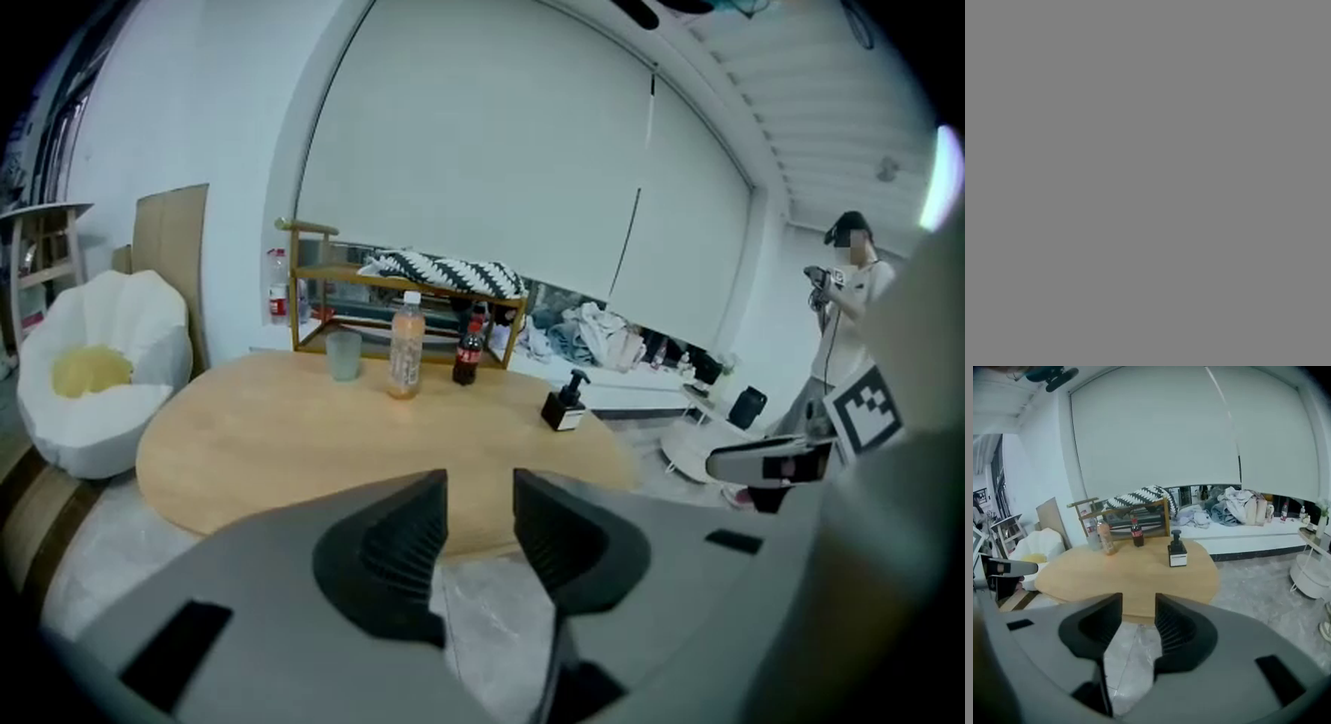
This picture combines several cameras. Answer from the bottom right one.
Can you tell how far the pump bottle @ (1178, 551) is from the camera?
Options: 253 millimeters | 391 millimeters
391 millimeters
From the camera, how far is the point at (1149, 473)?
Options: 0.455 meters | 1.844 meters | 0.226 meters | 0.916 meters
0.916 meters
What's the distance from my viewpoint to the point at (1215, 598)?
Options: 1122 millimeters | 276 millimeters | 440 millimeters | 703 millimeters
703 millimeters
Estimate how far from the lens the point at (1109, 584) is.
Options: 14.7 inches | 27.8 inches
14.7 inches
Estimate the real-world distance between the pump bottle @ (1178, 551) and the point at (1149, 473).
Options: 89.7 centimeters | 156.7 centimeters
89.7 centimeters
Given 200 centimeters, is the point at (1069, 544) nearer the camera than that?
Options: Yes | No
Yes
